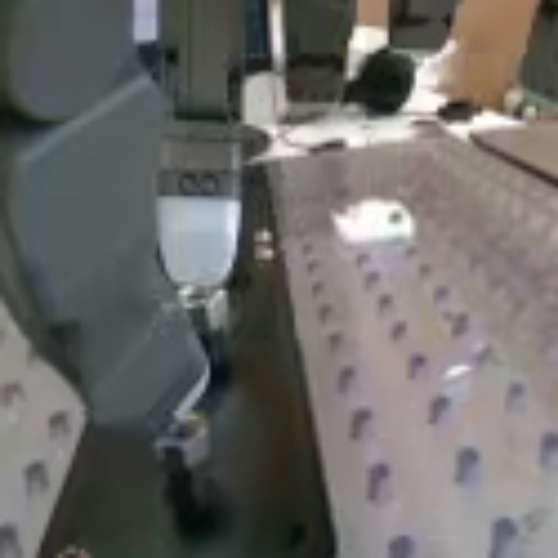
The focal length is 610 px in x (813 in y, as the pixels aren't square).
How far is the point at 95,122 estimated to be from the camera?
0.240 feet

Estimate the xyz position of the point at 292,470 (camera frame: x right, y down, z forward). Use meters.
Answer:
(0.004, 0.038, 0.160)

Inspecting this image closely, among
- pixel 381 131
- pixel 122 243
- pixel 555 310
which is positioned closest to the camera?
pixel 122 243

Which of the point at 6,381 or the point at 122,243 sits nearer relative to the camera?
the point at 122,243

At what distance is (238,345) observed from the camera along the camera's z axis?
0.732 feet

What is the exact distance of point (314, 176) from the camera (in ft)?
1.577

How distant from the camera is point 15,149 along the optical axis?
0.068m

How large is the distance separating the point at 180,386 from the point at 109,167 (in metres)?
0.042

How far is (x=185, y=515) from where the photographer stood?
151 millimetres

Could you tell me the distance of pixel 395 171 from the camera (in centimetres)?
46.7

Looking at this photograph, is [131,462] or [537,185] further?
[537,185]

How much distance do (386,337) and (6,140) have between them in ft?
0.605

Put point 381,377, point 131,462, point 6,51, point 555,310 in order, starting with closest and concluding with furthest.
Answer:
point 6,51, point 131,462, point 381,377, point 555,310

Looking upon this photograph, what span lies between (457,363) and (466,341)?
0.60 inches

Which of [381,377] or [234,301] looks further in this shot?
[234,301]

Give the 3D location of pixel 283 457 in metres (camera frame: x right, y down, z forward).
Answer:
(0.001, 0.036, 0.165)

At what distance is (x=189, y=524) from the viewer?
5.83 inches

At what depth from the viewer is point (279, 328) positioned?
23.3cm

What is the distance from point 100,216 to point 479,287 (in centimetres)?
21.5

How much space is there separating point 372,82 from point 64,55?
1100mm

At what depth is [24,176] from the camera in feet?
0.228

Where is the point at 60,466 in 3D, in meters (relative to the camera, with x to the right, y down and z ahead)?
(-0.067, 0.043, 0.191)

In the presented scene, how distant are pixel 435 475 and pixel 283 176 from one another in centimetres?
34.5
